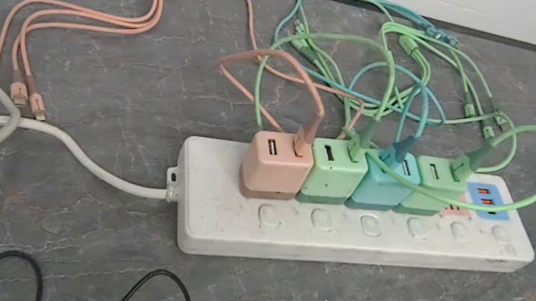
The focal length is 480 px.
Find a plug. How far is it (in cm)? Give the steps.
Position in the image: (279, 162)
Edge pixels: (243, 163), (312, 167)
Apparent size = √((312 - 243)² + (167 - 163)²) = 69 px
True size ≈ 4.6 cm
Depth = focal length × true size / apparent size = 480 × 4.6 / 69 = 32.0 cm
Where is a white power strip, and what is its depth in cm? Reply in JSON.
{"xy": [230, 225], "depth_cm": 33.3}
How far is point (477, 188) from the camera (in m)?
0.43
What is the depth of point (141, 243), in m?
0.34
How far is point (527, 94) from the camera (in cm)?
59.5
